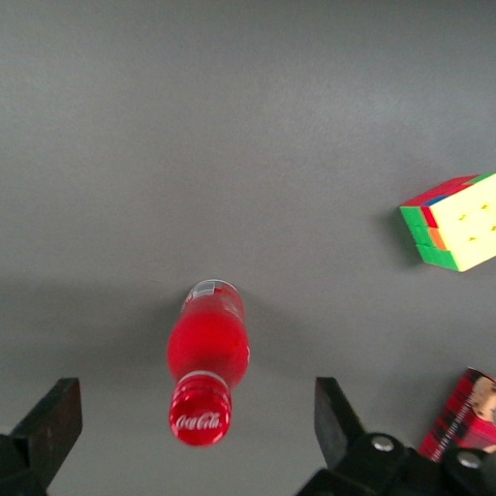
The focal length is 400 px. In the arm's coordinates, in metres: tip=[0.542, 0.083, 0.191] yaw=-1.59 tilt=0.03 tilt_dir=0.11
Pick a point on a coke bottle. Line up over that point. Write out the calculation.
Coke bottle: at (207, 361)
Going straight down, the gripper lands at: (204, 318)
Error right in the image: about 0.003 m
Error up in the image: about -0.014 m
Image right, in the arm's axes = (cos(yaw), sin(yaw)) = (cos(-1.59), sin(-1.59)) = (-0.019, -1.000)
Image up, in the arm's axes = (-sin(yaw), cos(yaw)) = (1.000, -0.019)
Move = error right * image right + error up * image up = 0.003 * (-0.019, -1.000) + (-0.014) * (1.000, -0.019) = (-0.014, -0.003) m
New position = tip + move = (0.542, 0.083) + (-0.014, -0.003) = (0.528, 0.080) m
Length of the move = sqrt((-0.014)^2 + (-0.003)^2) = 0.014 m
Lined up before moving (within 0.02 m)? 0.014 < 0.02, so yes
